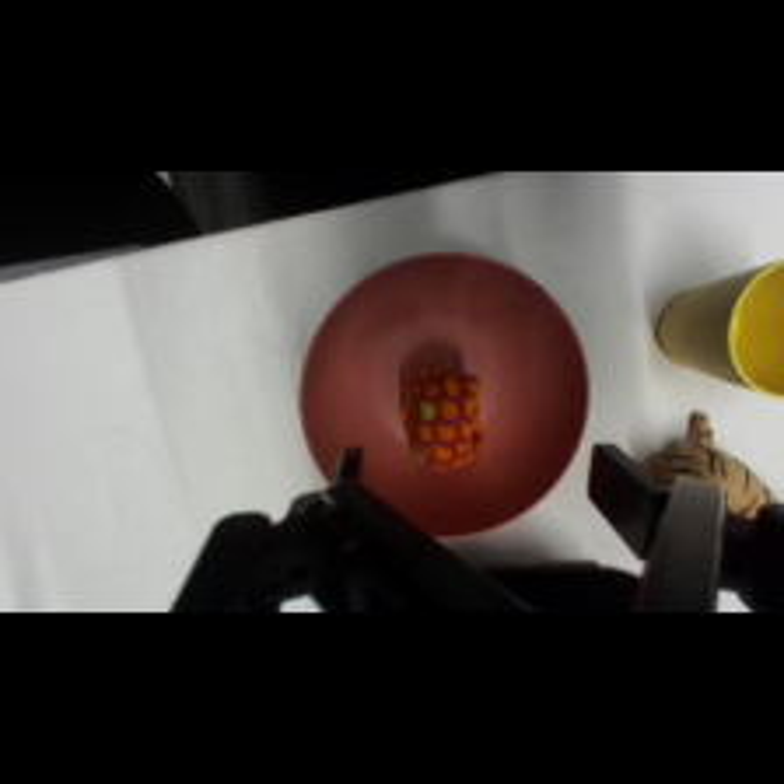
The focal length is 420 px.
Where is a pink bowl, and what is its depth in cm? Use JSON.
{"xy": [488, 320], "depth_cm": 29.5}
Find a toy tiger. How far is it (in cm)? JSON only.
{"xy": [698, 456], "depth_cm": 28.6}
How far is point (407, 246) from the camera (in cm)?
29.9
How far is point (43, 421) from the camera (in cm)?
31.6
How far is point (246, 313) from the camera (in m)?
0.305
